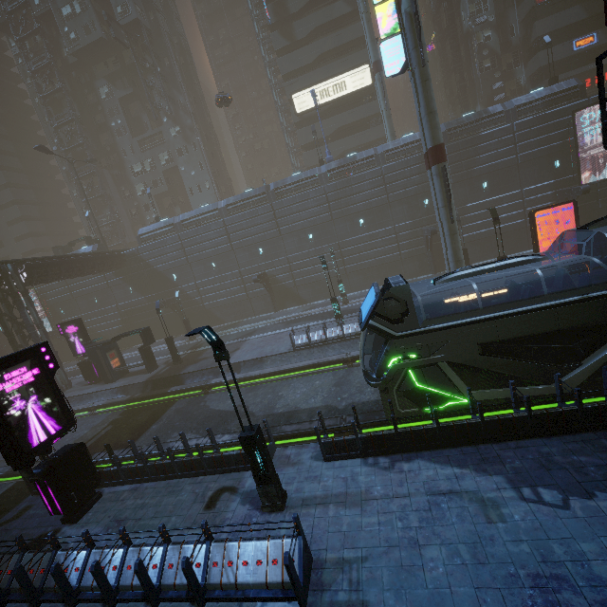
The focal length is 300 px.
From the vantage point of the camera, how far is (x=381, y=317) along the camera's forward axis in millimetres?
10164

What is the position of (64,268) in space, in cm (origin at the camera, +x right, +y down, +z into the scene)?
(-2361, -343, 3005)

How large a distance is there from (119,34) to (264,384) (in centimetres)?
5167

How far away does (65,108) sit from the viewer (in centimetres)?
4784

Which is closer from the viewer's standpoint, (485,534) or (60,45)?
(485,534)

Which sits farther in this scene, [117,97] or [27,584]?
[117,97]

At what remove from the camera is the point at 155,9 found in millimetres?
43500

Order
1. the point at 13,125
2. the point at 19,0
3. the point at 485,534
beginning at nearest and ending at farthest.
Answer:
the point at 485,534 → the point at 19,0 → the point at 13,125

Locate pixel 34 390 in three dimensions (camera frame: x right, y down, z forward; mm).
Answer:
(-9025, 2913, 10188)

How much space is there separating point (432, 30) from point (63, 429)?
6383 centimetres

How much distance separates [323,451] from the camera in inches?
383

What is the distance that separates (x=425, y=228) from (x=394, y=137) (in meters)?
10.8

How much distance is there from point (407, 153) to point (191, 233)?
82.6 ft

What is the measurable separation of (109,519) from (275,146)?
232 feet

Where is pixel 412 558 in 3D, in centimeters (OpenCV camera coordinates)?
(228, 536, 638)

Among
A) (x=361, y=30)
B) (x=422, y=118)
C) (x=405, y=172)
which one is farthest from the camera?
(x=361, y=30)

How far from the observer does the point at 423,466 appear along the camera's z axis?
8570mm

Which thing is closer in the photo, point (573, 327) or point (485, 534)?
point (485, 534)

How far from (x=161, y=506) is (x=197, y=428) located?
6730 millimetres

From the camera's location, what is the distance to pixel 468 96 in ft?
126

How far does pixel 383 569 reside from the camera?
20.7ft

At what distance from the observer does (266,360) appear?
70.5ft

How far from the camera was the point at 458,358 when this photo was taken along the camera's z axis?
963 cm
